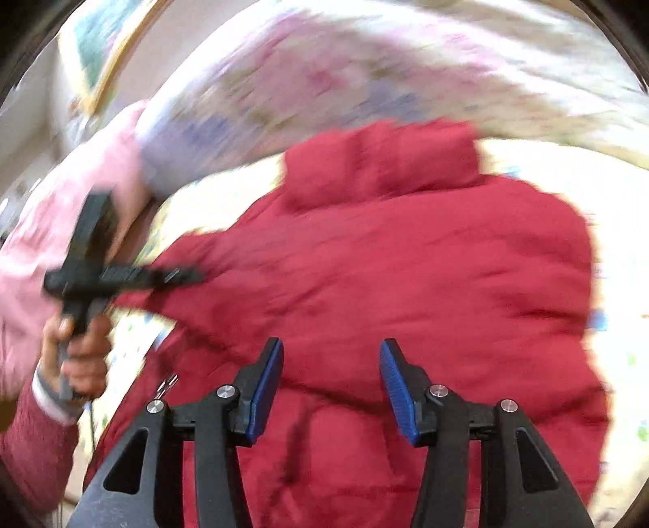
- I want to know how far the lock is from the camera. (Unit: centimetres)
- not in frame
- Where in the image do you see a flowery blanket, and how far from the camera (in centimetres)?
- x=365, y=73, 25.2 centimetres
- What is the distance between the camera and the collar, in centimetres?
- approximately 24.8 centimetres
